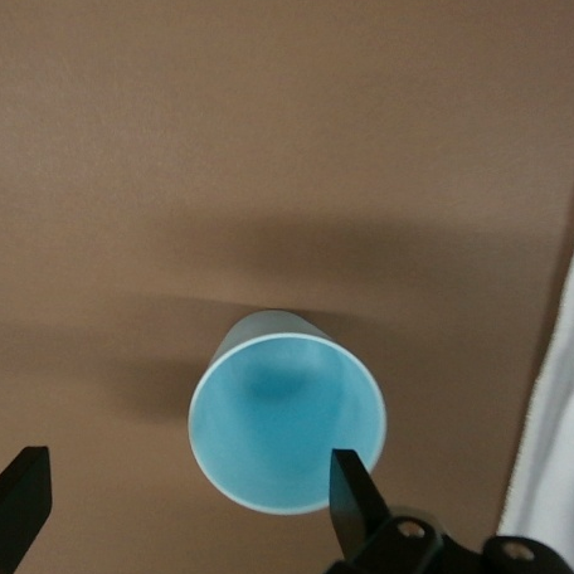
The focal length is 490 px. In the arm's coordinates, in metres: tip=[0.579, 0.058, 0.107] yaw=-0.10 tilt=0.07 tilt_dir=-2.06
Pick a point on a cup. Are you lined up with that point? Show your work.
Cup: pixel (285, 395)
Spot straight below the gripper: (197, 435)
Offset right in the image ≈ 0.042 m
Offset up in the image ≈ -0.013 m (measured in the arm's xy plane; from this camera angle, the point appears above the landing spot)
Image right, in the arm's axes = (cos(yaw), sin(yaw)) = (cos(-0.10), sin(-0.10)) = (0.995, -0.100)
Image up, in the arm's axes = (-sin(yaw), cos(yaw)) = (0.100, 0.995)
Move = offset right * image right + offset up * image up = 0.042 * (0.995, -0.100) + (-0.013) * (0.100, 0.995) = (0.040, -0.017) m
New position = tip + move = (0.579, 0.058) + (0.040, -0.017) = (0.619, 0.041) m
Distance to move = sqrt(0.040^2 + (-0.017)^2) = 0.043 m
Lined up (within 0.02 m)? 0.043 >= 0.02, so no
